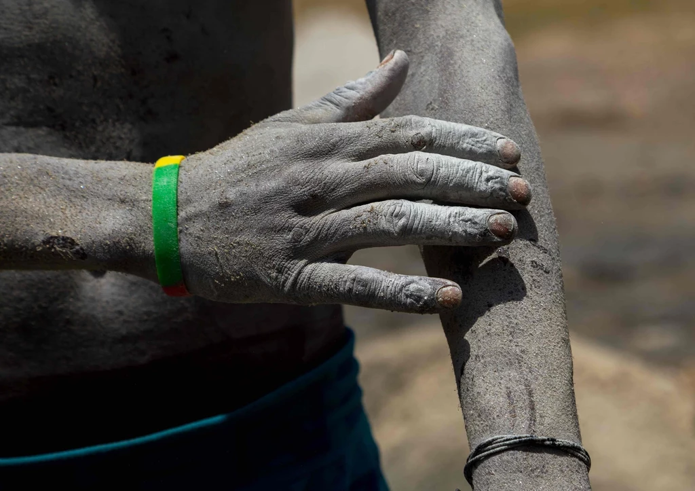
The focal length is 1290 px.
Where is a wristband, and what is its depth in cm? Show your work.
Pixel: (167, 226)
Edge pixels: (163, 157), (170, 295)
Size in the image = √((170 − 163)² + (295 − 157)²) = 138 px
Actual size ≈ 7.3 cm
Depth = focal length × actual size ÷ size in the image = 1290 × 7.3 ÷ 138 = 68.2 cm
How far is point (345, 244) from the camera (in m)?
0.66
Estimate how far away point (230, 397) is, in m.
0.81
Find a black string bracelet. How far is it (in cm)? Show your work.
Pixel: (520, 441)
Edge pixels: (469, 456), (583, 447)
Size in the image = √((583 − 469)² + (456 − 447)²) = 114 px
Actual size ≈ 5.8 cm
Depth = focal length × actual size ÷ size in the image = 1290 × 5.8 ÷ 114 = 65.6 cm
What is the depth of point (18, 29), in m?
0.74
